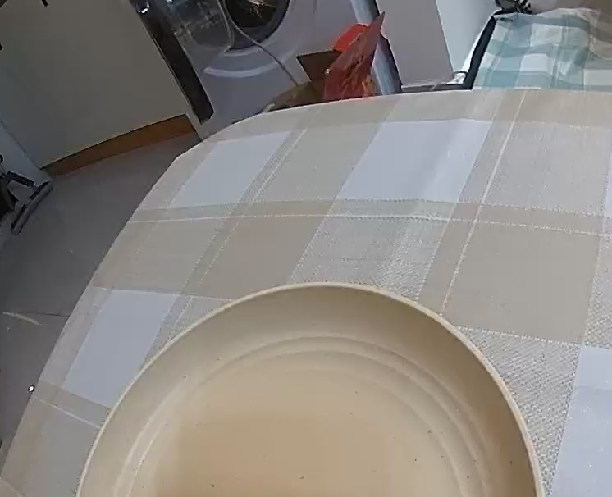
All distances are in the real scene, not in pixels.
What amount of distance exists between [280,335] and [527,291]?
10.9 cm

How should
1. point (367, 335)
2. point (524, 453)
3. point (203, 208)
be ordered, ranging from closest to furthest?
1. point (524, 453)
2. point (367, 335)
3. point (203, 208)

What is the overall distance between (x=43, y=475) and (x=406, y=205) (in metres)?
0.27

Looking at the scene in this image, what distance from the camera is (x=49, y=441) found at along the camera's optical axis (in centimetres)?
27.6

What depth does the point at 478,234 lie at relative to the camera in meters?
0.23

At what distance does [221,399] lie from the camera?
228 mm

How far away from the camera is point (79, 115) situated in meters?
1.81

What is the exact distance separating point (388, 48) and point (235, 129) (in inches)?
31.89

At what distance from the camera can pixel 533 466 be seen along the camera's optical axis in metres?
0.12

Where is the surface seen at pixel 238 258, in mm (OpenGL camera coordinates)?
(-39, -5, -293)

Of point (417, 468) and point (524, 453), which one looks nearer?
point (524, 453)

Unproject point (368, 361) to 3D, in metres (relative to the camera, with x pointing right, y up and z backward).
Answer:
(0.025, -0.045, -0.198)

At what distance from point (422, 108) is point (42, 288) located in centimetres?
153.4

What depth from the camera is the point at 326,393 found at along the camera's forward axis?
0.20 metres

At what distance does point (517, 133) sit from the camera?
0.889 ft

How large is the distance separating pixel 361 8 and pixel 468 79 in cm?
29.3

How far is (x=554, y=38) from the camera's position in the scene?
1.10 meters

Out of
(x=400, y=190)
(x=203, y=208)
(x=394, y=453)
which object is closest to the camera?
(x=394, y=453)

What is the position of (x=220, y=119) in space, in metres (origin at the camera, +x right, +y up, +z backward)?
(-0.254, 0.369, -1.378)

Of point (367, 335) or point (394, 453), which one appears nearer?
point (394, 453)

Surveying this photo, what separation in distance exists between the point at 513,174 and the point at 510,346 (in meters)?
0.11

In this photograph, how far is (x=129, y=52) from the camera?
4.826 ft

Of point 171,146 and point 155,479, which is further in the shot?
point 171,146
